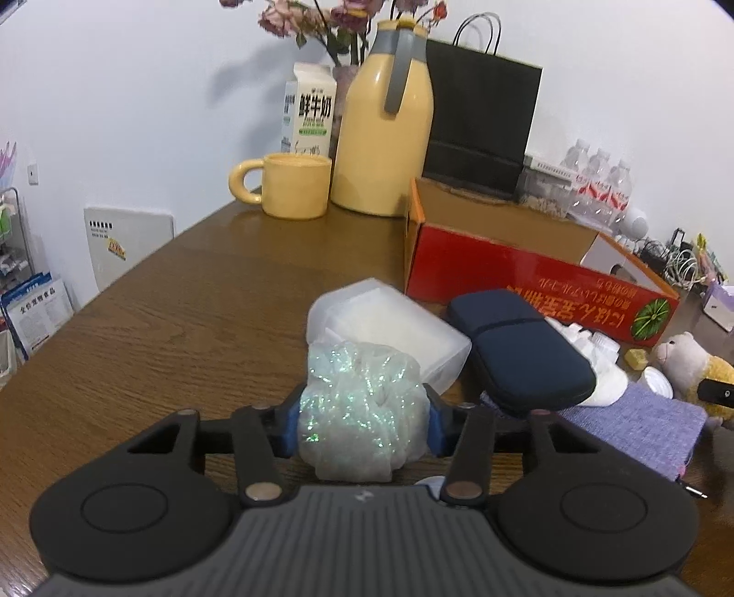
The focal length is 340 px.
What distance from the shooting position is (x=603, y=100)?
532mm

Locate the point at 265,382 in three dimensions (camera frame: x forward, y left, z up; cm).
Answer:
(19.7, 6.0, -4.6)

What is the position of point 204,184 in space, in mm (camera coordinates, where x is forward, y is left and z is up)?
(768, 409, 310)

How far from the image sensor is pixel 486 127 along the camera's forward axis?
53.4 centimetres

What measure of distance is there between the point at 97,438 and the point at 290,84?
1.906 feet

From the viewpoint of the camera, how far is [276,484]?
6.2 centimetres

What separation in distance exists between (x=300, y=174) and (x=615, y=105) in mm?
735

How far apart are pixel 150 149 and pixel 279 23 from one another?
568 mm

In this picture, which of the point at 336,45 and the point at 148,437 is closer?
the point at 148,437

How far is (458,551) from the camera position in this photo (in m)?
0.043

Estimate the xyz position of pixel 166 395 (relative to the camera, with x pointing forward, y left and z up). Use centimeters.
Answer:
(17.2, 11.6, -5.2)

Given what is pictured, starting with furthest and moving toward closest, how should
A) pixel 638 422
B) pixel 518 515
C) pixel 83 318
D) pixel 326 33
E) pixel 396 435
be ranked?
1. pixel 326 33
2. pixel 83 318
3. pixel 638 422
4. pixel 396 435
5. pixel 518 515

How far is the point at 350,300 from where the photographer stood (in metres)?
0.208

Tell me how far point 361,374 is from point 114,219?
108.9 centimetres

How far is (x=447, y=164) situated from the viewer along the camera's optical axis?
0.581 metres

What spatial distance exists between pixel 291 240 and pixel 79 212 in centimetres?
104.1

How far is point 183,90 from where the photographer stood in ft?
2.105

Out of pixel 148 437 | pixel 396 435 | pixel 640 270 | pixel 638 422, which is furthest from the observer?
pixel 640 270

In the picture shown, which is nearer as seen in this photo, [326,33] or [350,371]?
[350,371]

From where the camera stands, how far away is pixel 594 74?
1.653ft

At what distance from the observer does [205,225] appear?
0.388 m

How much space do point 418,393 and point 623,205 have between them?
0.784 m

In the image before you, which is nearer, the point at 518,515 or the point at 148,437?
the point at 518,515
